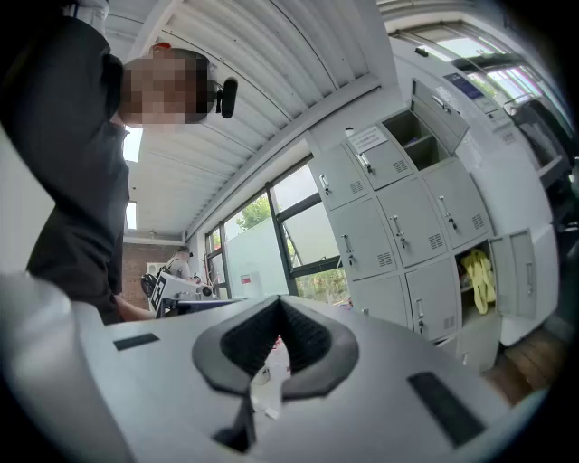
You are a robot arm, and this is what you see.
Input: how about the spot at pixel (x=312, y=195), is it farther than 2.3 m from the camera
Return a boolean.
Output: false
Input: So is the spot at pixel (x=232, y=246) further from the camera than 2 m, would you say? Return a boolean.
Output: true
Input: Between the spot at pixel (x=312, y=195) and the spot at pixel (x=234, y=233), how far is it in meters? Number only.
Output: 1.93
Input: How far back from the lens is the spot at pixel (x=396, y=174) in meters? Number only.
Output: 0.62
